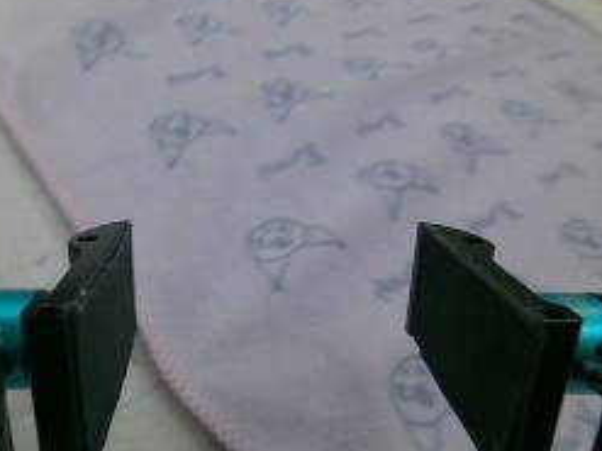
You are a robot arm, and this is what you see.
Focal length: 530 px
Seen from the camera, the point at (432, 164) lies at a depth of twenty-two centimetres.
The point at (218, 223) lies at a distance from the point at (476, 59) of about twenty centimetres.
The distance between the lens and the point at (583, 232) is twenty-two centimetres.
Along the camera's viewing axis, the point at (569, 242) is twenty-one centimetres out.
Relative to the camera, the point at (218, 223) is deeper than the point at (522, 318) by nine centimetres.
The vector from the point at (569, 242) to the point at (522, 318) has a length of fifteen centimetres.
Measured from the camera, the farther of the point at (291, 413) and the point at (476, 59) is the point at (476, 59).
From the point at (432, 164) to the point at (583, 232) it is six centimetres.
